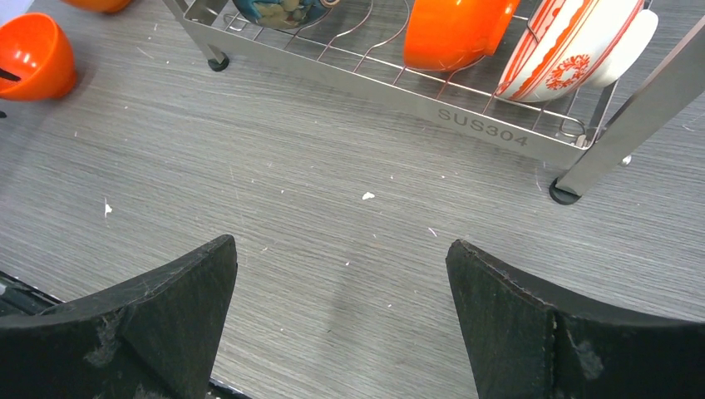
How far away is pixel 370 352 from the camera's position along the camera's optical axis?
28.1 centimetres

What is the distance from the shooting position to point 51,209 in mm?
395

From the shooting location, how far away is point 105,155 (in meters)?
0.404

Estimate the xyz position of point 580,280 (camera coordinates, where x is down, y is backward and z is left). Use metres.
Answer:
(0.057, -0.267, -0.174)

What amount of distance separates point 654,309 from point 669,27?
0.249 meters

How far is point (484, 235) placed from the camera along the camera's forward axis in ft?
0.957

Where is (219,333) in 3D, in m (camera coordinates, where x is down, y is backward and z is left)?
(0.047, -0.129, 0.047)

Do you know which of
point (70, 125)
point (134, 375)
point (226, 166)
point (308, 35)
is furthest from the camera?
point (70, 125)

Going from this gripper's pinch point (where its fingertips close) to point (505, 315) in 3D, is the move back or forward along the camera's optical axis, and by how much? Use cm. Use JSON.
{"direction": "back", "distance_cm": 5.4}

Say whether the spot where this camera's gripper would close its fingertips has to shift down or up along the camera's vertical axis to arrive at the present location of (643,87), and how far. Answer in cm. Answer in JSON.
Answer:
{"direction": "up", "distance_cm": 7.5}

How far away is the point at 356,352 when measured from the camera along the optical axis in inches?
11.13

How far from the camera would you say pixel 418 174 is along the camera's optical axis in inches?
12.60

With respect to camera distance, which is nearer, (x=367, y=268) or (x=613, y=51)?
(x=613, y=51)

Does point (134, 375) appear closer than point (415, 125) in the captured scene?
Yes

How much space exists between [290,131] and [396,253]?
162mm

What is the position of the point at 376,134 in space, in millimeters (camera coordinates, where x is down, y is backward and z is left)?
(-66, -342, -26)

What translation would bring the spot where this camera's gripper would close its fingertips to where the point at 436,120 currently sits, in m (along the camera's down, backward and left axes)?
(-0.082, -0.123, -0.070)

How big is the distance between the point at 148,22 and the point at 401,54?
341mm

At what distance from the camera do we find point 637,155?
287 mm

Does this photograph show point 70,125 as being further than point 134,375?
Yes

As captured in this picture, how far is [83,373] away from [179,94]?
40.9 cm

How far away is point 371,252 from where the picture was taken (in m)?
0.306

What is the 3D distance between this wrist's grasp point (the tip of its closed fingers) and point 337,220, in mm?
173

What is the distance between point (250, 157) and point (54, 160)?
9.98 inches

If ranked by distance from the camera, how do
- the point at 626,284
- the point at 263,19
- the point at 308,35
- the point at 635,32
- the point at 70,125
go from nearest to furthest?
the point at 635,32
the point at 626,284
the point at 263,19
the point at 308,35
the point at 70,125

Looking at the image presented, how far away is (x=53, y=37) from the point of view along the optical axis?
1.319 feet

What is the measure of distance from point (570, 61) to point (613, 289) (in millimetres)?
168
